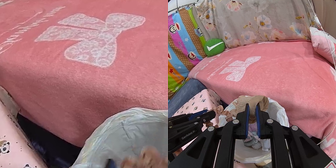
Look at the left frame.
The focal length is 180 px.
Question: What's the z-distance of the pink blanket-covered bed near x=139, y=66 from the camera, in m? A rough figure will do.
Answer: Approximately 0.33 m.

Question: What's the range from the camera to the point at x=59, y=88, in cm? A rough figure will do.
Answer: I'd say 36 cm.

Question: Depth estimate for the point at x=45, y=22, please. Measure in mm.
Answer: About 507 mm.

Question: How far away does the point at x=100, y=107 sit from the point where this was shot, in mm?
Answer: Around 335 mm.

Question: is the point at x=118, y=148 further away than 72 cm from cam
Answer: no

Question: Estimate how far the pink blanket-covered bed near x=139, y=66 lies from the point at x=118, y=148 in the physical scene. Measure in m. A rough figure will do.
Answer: 0.16 m

